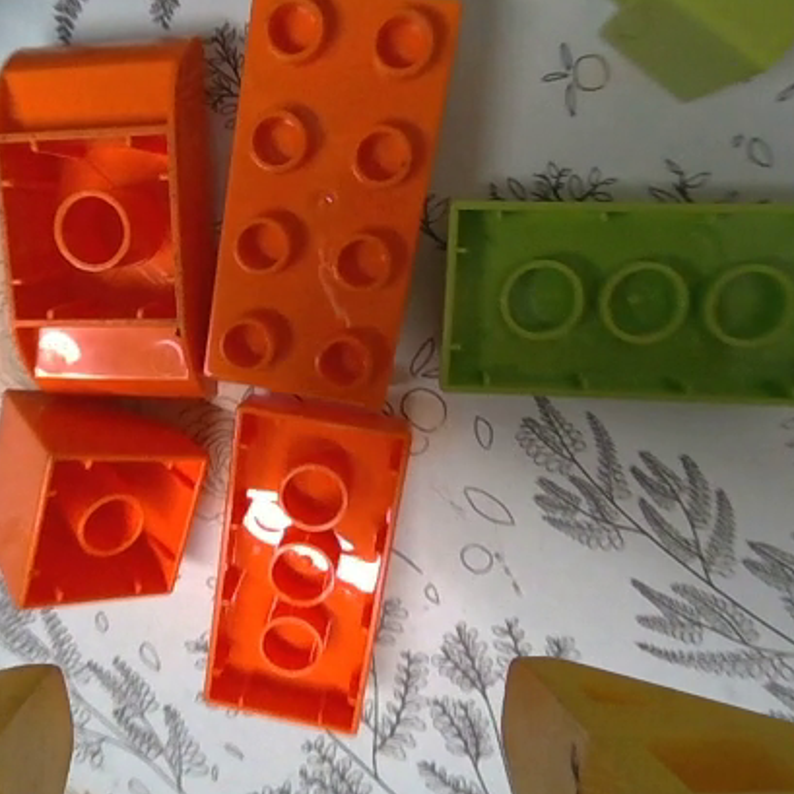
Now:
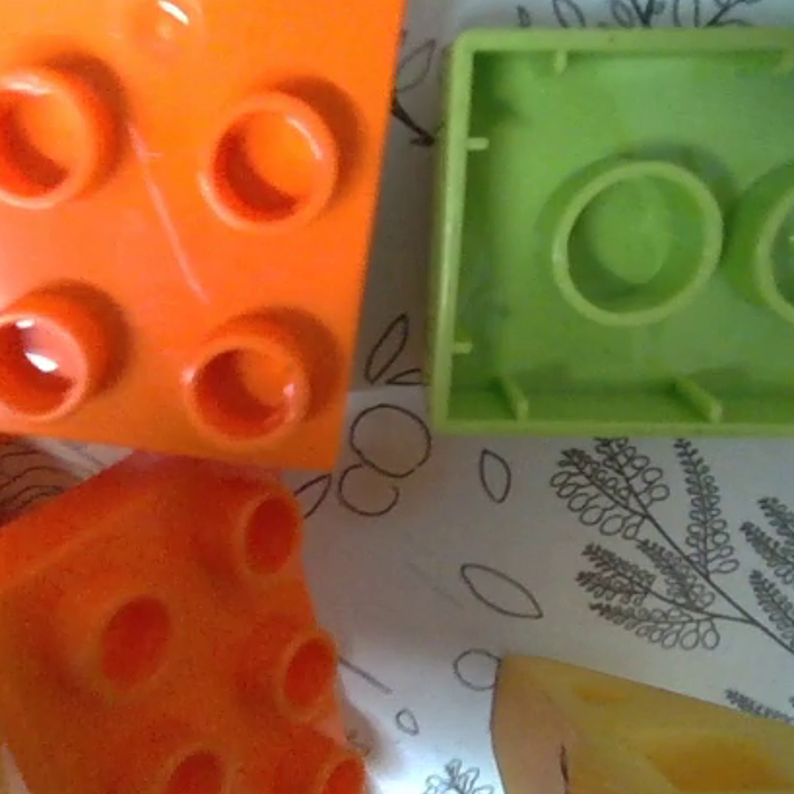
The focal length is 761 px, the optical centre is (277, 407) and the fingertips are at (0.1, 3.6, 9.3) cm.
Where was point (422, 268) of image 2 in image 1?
[442, 314]
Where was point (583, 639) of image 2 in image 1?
[541, 541]
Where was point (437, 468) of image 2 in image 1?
[450, 426]
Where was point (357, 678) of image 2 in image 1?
[401, 561]
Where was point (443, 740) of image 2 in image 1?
[454, 608]
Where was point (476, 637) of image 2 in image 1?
[474, 536]
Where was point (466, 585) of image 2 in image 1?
[468, 501]
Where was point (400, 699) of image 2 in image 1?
[428, 577]
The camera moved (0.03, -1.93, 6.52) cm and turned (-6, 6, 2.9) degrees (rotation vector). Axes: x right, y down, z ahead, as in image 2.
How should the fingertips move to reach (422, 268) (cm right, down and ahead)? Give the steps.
In image 1: (442, 314)
Lens distortion: small
With the camera's turn undone = (442, 314) rotated by (6, -6, -2.9) degrees = (355, 228)
Parallax in x = 355 - 422 = -67 px
Pixels from centre = 355 - 277 = 78 px
Depth = (focal length * move right - pixels from centre * move ahead) / parallax = (761 * 0.03 - 78 * 6.52) / (-67) = (22.83 - 508.56) / (-67) = -485.73 / (-67) = 7.2 cm
Right of the camera = (x - centre x) * depth / focal length = (422 - 277) * 7.2 / 761 = 1.4 cm
Down from the camera = (y - centre y) * depth / focal length = (268 - 407) * 7.2 / 761 = -1.3 cm
Offset = (right, down, depth) - fingertips = (1.4, -1.3, 7.2) - (0.1, 3.6, 9.3) = (1.3, -4.9, -2.1) cm
Is that point where the fingertips would close? no
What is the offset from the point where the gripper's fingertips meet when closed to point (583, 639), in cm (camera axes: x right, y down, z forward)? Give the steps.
In image 1: (541, 541)
Lens distortion: small
With the camera's turn undone = (541, 541) rotated by (6, -6, -2.9) degrees = (456, 446)
Parallax in y = 446 - 639 = -193 px
Pixels from centre = 446 - 407 = 39 px
Depth = (focal length * move down - pixels from centre * move ahead) / parallax = (761 * (-1.93) - 39 * 6.52) / (-193) = (-1468.73 - 254.28) / (-193) = -1723.01 / (-193) = 8.9 cm
Right of the camera = (x - centre x) * depth / focal length = (583 - 277) * 8.9 / 761 = 3.6 cm
Down from the camera = (y - centre y) * depth / focal length = (639 - 407) * 8.9 / 761 = 2.7 cm
Offset = (right, down, depth) - fingertips = (3.6, 2.7, 8.9) - (0.1, 3.6, 9.3) = (3.5, -0.9, -0.4) cm
Is that point where the fingertips would close? maybe
